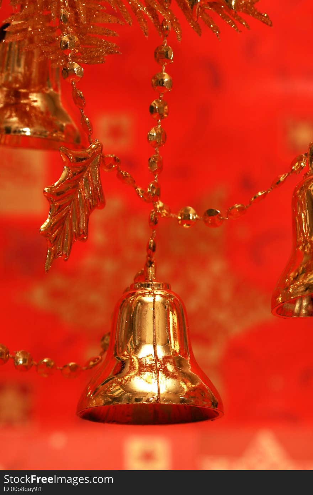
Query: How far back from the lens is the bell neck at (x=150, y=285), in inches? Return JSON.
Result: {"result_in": 11.8}
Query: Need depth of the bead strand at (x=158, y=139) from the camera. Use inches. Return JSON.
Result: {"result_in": 12.0}
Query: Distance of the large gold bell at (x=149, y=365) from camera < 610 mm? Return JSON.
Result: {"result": true}
